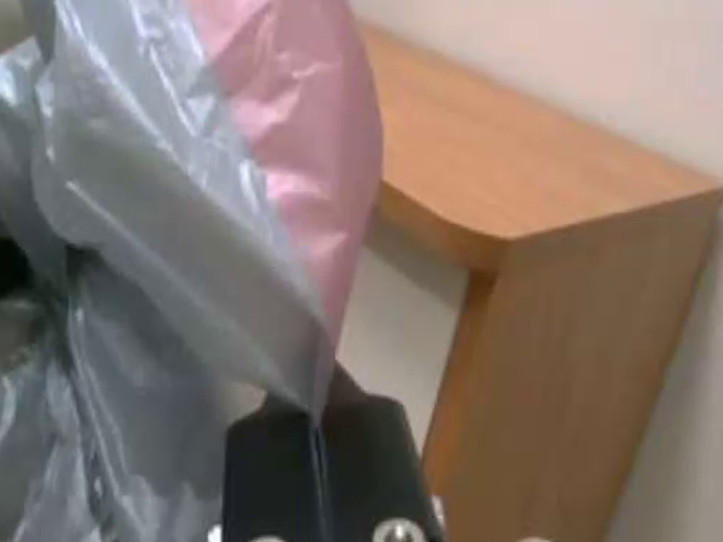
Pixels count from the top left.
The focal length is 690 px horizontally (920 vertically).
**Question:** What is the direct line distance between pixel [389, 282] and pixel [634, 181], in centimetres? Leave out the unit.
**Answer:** 19.8

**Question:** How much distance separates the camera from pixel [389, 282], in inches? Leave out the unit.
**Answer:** 13.1

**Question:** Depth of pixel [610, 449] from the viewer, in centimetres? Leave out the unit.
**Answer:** 53.3

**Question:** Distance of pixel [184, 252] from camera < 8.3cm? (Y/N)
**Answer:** N

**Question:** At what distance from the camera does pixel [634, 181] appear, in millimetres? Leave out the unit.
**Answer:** 450

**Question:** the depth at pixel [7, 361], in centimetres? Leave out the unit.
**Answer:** 17.2

